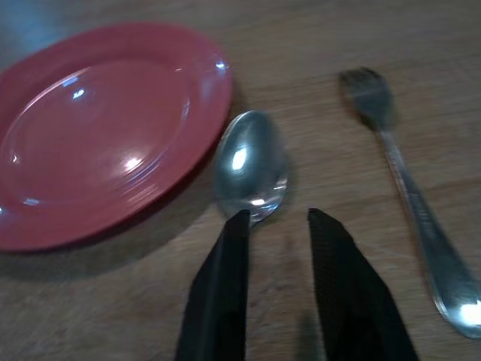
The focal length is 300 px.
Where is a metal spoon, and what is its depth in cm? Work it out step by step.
Pixel: (251, 159)
Edges: (214, 168), (287, 168)
Apparent span = 287 - 214 = 73 px
Physical span ≈ 3.8 cm
Distance = focal length × physical span / apparent span = 300 × 3.8 / 73 = 15.6 cm
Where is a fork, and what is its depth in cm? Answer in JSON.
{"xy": [455, 289], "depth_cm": 12.3}
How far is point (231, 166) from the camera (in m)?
0.148
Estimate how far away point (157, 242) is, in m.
0.153
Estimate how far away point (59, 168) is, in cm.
18.5
